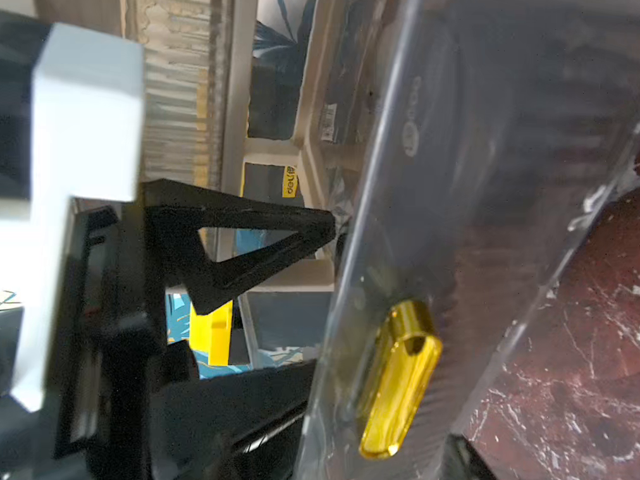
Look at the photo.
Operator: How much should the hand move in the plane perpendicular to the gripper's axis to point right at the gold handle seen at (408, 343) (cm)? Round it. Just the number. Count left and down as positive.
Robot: [-2, -2]
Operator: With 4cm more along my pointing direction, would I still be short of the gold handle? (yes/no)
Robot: no
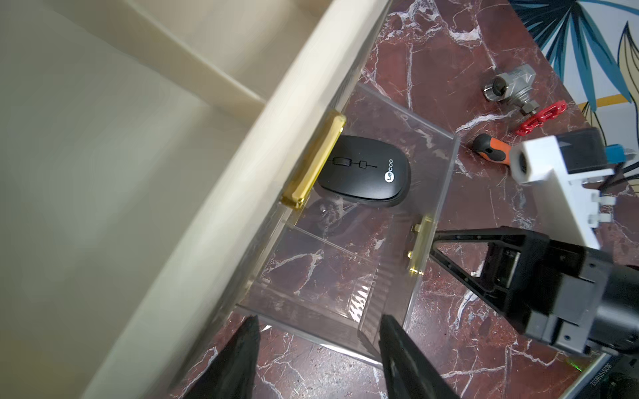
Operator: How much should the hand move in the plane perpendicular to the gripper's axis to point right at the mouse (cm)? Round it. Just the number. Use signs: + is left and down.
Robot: [-4, -2]
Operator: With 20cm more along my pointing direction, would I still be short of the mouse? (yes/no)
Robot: no
